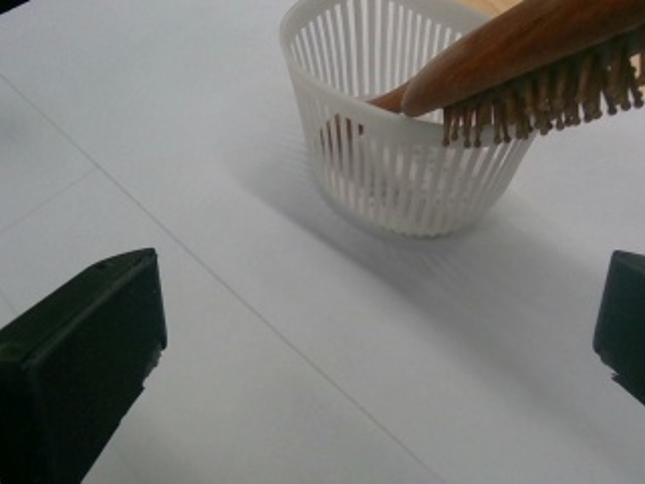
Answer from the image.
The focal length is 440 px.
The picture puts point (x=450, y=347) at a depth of nine inches.
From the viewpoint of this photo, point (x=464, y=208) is nine inches away.
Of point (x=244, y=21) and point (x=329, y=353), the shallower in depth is point (x=329, y=353).
